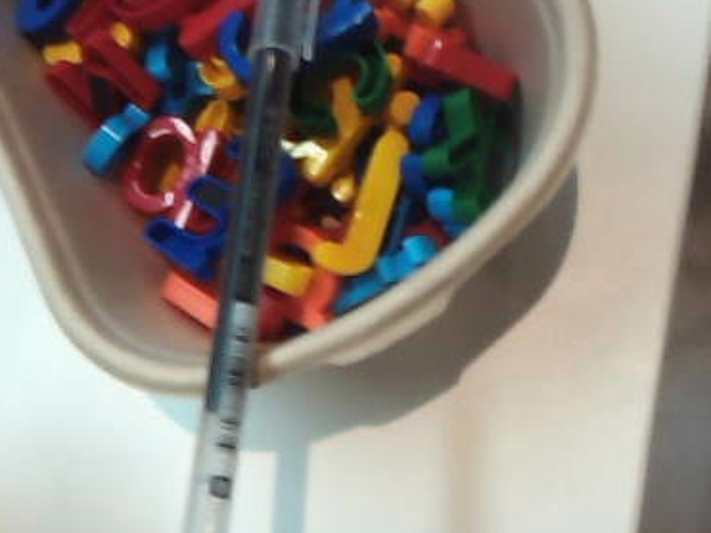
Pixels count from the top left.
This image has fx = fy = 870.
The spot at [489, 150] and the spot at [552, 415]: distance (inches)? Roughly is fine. roughly 2 inches
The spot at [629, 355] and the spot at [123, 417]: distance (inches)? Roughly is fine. roughly 5 inches
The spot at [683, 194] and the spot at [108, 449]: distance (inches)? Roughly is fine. roughly 6 inches
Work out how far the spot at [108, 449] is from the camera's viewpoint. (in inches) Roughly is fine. roughly 8 inches
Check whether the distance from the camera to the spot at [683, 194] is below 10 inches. yes
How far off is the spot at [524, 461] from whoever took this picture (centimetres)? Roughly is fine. roughly 18 centimetres
